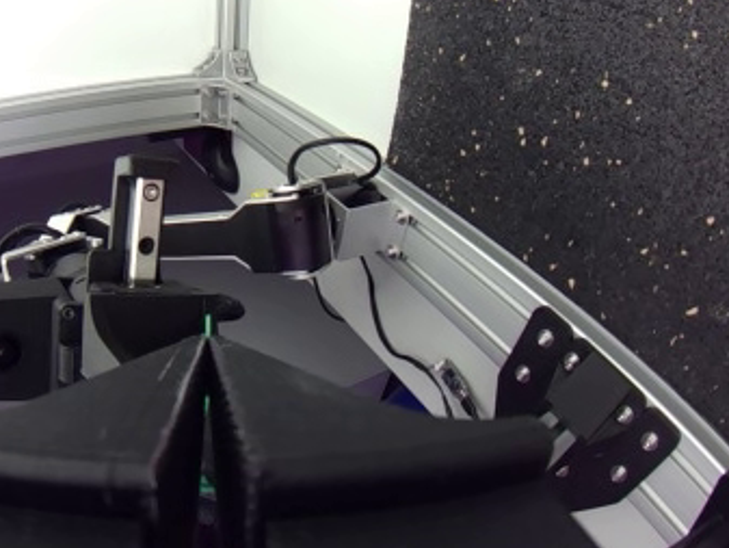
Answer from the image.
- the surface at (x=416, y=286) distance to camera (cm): 48.1
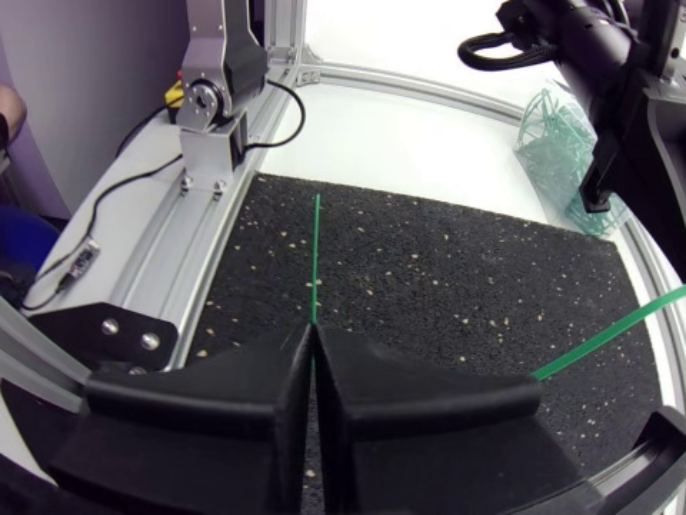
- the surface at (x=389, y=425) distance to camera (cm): 4.0
